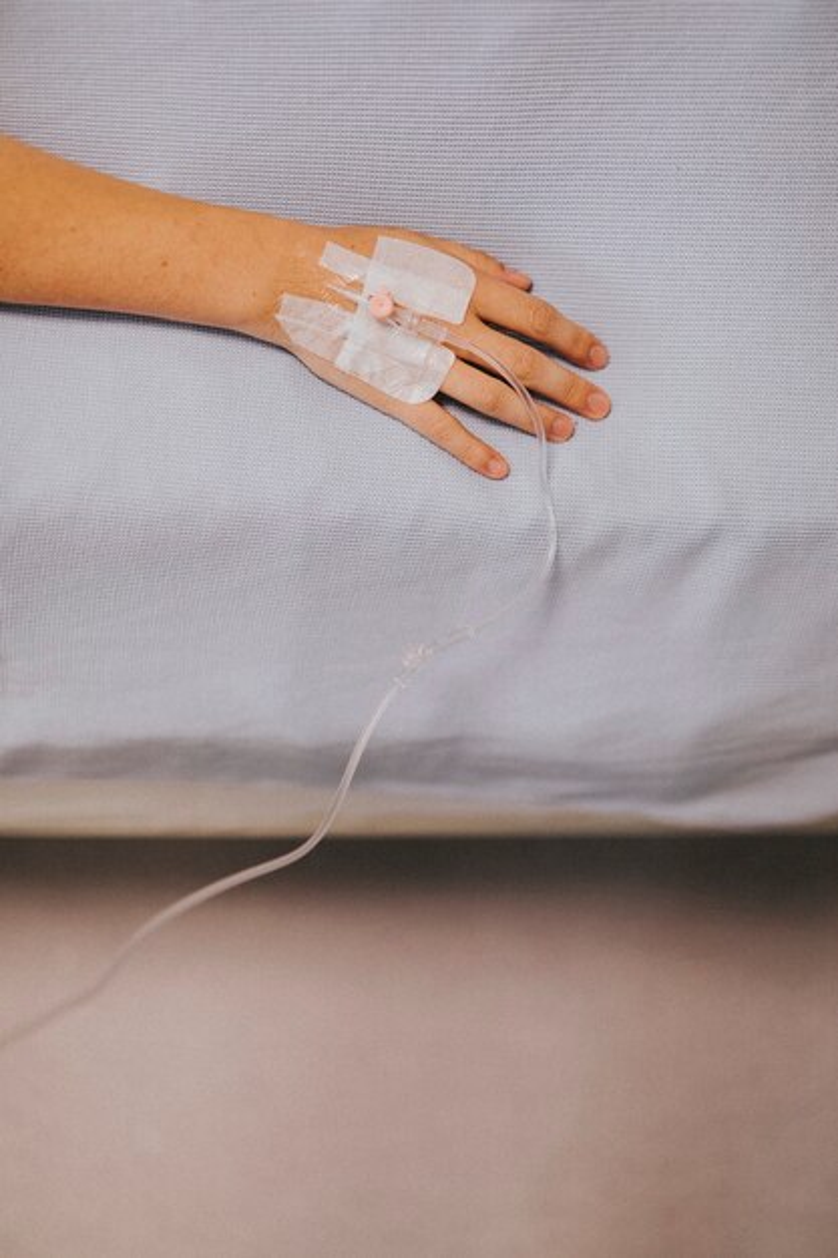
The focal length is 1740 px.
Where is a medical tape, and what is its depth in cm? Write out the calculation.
Location: (380, 338)
Endpoints: (290, 336), (471, 296)
Size in the image = sqrt((471 - 290)^2 + (336 - 296)^2) = 185 px
True size: about 9.0 cm
Depth = focal length * true size / size in the image = 1740 * 9.0 / 185 = 84.6 cm
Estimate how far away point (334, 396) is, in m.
0.84
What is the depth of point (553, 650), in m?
0.85
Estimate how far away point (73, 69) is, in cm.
87.8
